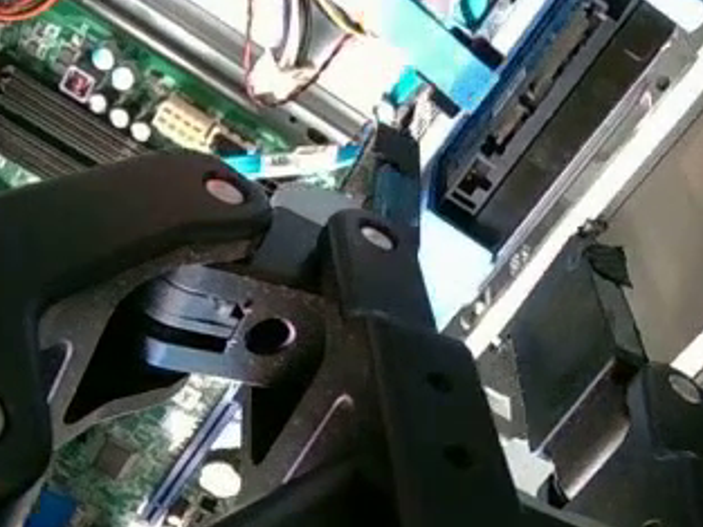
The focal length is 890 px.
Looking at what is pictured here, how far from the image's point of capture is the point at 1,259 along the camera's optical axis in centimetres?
8.4

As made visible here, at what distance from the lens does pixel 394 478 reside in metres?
0.074

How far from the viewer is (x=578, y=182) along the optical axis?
0.685 feet

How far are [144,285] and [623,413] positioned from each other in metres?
0.066

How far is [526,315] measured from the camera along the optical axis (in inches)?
6.15

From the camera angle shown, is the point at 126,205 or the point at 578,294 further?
the point at 578,294

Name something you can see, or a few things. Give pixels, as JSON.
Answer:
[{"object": "blue cable", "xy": [414, 28]}]

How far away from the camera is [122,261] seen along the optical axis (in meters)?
0.091

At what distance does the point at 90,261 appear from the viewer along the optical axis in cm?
8.9

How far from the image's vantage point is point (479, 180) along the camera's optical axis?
0.208 metres

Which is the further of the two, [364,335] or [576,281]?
[576,281]

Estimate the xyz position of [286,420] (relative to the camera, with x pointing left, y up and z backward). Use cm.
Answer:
(0.8, -2.0, -11.2)

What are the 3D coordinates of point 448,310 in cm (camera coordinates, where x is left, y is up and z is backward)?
(-2.4, -1.2, -21.7)

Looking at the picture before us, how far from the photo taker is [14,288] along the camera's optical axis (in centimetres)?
8.1

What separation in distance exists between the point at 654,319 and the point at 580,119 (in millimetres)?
103

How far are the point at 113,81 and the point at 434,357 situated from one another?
0.916 feet

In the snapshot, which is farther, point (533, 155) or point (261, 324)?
point (533, 155)

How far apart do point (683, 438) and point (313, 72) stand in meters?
0.257
